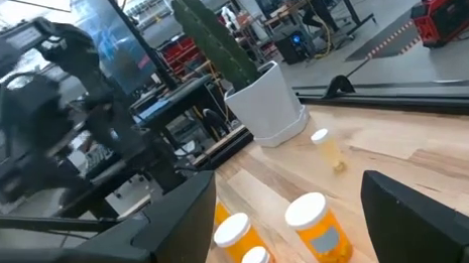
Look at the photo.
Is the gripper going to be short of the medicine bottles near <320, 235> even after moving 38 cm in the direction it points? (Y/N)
N

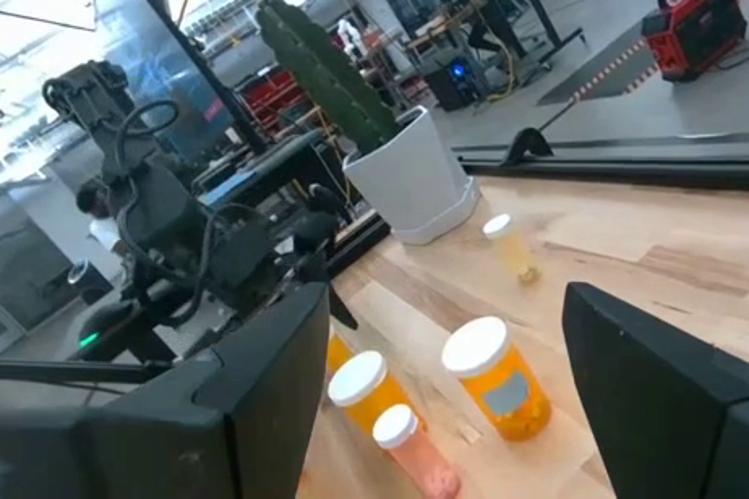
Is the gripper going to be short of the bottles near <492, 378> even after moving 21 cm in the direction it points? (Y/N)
N

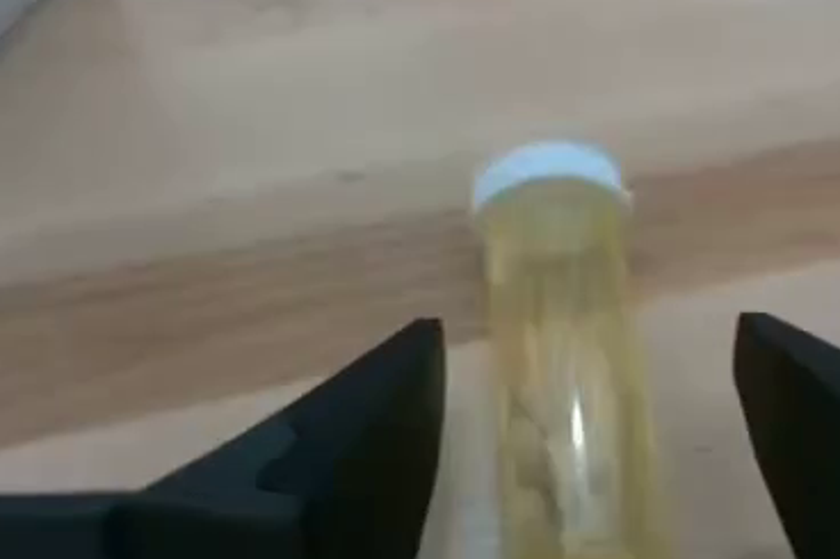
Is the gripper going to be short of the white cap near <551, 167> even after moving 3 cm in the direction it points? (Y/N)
N

